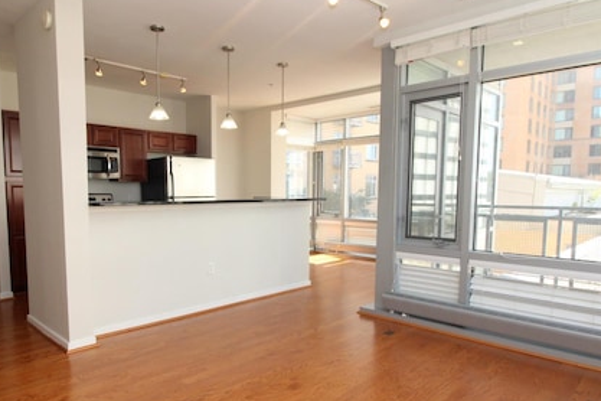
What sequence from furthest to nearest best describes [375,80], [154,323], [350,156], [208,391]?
[350,156], [375,80], [154,323], [208,391]

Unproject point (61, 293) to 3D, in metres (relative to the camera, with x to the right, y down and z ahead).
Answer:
(-1.95, 0.75, 3.36)

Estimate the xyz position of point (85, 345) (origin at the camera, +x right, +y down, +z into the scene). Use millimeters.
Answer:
(-1753, 1181, 3349)

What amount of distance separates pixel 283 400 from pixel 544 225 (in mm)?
2677

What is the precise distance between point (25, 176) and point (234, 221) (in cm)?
211

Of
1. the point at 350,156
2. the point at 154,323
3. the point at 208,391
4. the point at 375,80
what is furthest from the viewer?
the point at 350,156

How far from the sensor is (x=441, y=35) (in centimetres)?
425

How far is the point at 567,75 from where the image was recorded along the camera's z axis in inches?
153

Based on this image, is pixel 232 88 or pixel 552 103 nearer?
pixel 552 103

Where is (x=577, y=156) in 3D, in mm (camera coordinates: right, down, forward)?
(2269, -342, 3968)

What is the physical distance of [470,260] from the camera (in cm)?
411

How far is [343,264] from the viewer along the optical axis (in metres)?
7.66

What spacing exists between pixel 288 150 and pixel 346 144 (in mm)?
1121

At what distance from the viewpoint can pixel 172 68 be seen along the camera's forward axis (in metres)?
5.55

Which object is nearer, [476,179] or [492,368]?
[492,368]

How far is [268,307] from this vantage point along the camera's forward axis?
15.7 feet

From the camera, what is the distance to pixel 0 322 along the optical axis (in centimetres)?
396

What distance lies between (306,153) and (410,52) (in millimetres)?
4954

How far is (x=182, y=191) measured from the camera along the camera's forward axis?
6527 millimetres

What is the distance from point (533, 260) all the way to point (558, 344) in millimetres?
667

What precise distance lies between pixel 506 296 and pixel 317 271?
3401 millimetres

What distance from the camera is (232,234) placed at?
4.89 meters

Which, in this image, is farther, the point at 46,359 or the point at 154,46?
the point at 154,46
